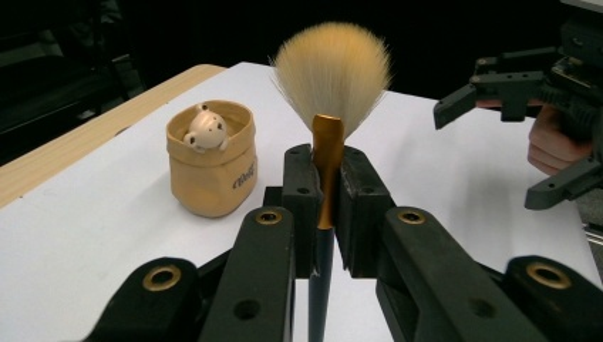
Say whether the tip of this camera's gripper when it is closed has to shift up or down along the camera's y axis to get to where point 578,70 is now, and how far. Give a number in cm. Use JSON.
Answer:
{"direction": "up", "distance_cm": 7.9}

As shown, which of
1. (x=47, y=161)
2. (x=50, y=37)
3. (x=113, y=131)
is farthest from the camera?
(x=50, y=37)

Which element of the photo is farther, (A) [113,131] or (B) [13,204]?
(A) [113,131]

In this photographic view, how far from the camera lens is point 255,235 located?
0.223 ft

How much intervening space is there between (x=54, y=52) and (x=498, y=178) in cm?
168.5

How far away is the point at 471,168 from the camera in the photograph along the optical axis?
353mm

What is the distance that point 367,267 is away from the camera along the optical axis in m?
0.09

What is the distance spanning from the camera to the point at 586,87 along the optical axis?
20.9 centimetres

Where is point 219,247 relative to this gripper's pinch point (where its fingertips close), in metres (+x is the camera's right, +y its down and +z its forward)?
(-0.078, 0.056, 0.146)

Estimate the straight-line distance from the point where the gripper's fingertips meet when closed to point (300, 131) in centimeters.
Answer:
29.2

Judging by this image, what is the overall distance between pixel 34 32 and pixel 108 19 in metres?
0.86

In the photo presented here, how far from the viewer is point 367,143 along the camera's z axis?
38.4 centimetres

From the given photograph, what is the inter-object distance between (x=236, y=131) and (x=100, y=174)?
156mm

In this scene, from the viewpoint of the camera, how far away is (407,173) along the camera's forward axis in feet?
1.13

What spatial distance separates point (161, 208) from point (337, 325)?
18.9 centimetres

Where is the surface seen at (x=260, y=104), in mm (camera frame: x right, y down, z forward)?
(-59, -97, 451)

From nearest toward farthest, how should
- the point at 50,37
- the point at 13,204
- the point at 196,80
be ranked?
the point at 13,204, the point at 196,80, the point at 50,37

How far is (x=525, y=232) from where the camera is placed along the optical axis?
283 millimetres

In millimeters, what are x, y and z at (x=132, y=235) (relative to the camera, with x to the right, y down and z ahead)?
(-146, 56, 265)

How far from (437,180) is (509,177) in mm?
86

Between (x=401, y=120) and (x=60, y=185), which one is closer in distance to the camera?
(x=60, y=185)

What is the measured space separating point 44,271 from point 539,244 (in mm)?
412

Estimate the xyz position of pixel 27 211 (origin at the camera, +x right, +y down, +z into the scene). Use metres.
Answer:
(-0.251, 0.037, 0.280)

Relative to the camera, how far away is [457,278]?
0.179 ft

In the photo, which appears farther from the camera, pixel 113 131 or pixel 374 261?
pixel 113 131

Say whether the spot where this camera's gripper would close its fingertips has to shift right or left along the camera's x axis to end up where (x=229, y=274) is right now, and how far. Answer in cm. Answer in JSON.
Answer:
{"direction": "left", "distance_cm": 2.3}

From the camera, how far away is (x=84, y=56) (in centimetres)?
147.7
